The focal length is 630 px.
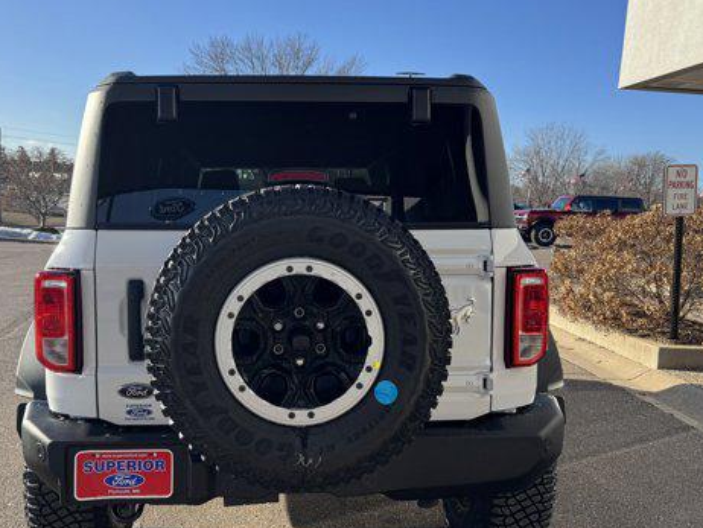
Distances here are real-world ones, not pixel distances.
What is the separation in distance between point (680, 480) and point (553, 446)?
2057mm

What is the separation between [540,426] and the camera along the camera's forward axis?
7.50 feet

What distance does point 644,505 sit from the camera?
345 centimetres

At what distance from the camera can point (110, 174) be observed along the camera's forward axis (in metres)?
2.32

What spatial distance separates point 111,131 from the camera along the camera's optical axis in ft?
7.76

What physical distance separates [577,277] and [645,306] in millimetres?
1047

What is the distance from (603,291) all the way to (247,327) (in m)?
6.55

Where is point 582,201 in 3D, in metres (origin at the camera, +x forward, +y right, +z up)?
(24.33, 8.64, 2.35)

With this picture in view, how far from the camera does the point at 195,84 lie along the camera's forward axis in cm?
226

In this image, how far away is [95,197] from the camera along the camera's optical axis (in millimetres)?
2193

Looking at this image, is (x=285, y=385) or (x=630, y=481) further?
(x=630, y=481)

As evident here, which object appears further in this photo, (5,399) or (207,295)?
(5,399)

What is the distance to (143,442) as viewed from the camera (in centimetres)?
201

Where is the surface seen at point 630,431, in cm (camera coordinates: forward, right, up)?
(466, 200, -120)

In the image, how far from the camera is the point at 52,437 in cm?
203

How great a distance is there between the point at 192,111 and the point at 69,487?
153 cm

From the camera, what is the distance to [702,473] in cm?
395

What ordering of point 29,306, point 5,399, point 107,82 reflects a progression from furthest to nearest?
point 29,306, point 5,399, point 107,82

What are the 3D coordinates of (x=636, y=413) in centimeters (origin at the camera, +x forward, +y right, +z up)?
(508, 223, -117)

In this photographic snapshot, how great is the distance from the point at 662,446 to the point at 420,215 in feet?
9.21

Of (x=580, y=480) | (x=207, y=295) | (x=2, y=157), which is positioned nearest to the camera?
(x=207, y=295)

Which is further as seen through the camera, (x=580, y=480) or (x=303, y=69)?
(x=303, y=69)

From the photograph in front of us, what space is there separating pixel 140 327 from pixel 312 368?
24.6 inches
